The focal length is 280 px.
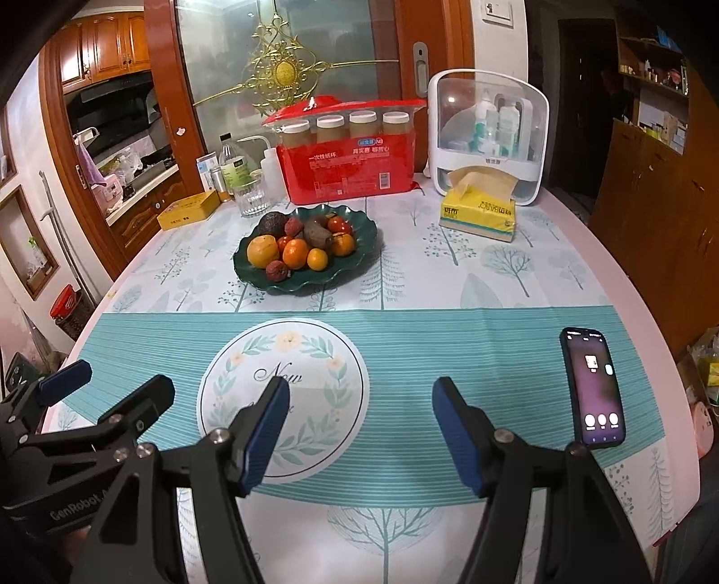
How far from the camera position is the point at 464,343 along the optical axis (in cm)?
29.7

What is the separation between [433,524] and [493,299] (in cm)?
27.9

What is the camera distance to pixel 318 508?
192 mm

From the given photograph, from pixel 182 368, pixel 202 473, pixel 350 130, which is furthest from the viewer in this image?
pixel 350 130

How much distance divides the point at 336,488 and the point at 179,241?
645 mm

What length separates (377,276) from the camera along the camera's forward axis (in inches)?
15.21

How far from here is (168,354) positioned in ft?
1.056

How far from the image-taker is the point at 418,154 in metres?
0.644

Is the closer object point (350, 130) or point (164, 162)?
point (350, 130)

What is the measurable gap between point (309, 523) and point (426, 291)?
0.996 feet

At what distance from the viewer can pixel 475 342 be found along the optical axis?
0.972 feet

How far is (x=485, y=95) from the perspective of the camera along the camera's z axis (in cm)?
42.8

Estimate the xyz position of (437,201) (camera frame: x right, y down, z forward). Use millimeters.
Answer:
(164, -230, 538)

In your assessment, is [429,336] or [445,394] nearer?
[445,394]

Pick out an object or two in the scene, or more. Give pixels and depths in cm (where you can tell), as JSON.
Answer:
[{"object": "phone", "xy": [593, 386]}, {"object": "tabletop", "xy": [449, 341], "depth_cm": 30.1}]

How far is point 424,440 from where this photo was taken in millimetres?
229

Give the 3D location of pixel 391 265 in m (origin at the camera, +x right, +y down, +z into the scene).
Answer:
(0.045, -0.065, 0.401)

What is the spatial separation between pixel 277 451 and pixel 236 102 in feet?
2.745
